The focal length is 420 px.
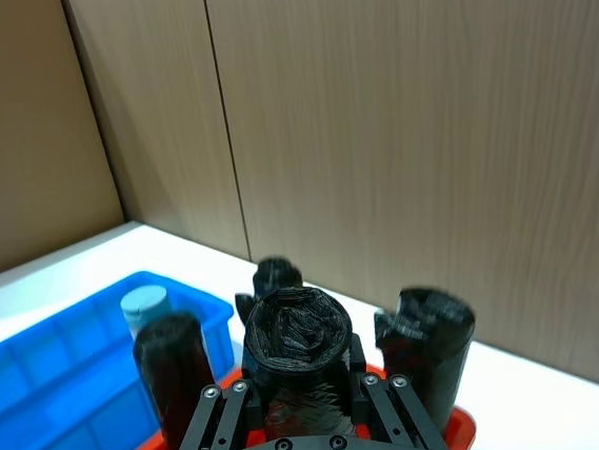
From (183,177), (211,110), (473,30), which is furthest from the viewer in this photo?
(183,177)

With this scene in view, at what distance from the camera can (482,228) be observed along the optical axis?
1.307 feet

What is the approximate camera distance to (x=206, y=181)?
66.3 centimetres

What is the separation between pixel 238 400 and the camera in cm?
13.8

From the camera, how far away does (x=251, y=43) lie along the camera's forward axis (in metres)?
0.497

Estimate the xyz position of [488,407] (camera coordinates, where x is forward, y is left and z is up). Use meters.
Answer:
(0.375, -0.171, -0.164)

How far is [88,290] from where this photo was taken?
64.6 cm

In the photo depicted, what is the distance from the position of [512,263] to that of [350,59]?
255 millimetres

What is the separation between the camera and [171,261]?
2.297 feet

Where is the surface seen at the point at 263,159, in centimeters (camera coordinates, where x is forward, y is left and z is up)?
(55.8, 4.8, 8.8)

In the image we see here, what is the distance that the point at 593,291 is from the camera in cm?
35.5

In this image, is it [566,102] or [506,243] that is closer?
[566,102]

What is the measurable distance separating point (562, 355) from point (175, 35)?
0.608 metres

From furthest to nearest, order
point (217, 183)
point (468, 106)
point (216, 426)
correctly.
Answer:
point (217, 183)
point (468, 106)
point (216, 426)

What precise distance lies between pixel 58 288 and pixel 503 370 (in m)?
0.650

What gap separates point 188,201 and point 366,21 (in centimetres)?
44.4

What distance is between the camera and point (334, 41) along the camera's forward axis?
424mm

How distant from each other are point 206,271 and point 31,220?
15.12 inches

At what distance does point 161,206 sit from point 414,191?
0.524m

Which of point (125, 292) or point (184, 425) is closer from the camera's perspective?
point (184, 425)

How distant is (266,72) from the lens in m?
0.498

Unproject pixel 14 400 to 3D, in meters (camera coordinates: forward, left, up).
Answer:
(0.422, 0.295, -0.182)

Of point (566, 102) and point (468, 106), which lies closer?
point (566, 102)
